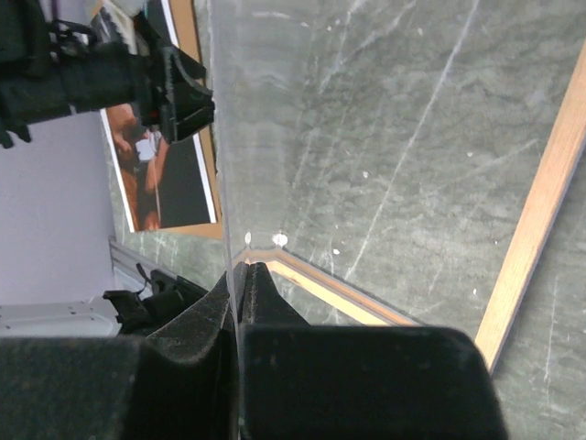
If I'm looking through this camera, how far away is the point at (428, 205)? No need to be exact. Don't use digits.
thirty-six centimetres
What distance separates the point at (409, 76) from the point at (341, 166)? No need to be exact. Don't use digits.
eleven centimetres
If I'm looking through this camera, how far away is the point at (210, 296)? No need to be exact. Don't use digits.
ten centimetres
Depth check: which is nearer the camera, the point at (560, 192) or the point at (341, 166)?
the point at (560, 192)
